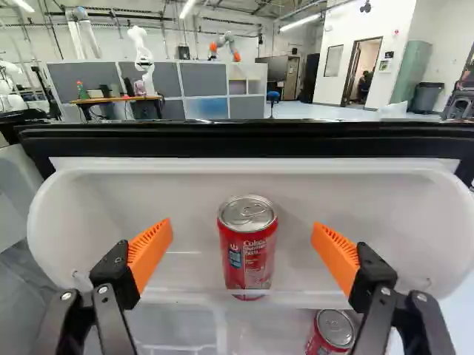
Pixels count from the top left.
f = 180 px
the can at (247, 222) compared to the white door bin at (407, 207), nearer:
can
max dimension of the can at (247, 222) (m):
0.092
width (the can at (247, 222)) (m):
0.049
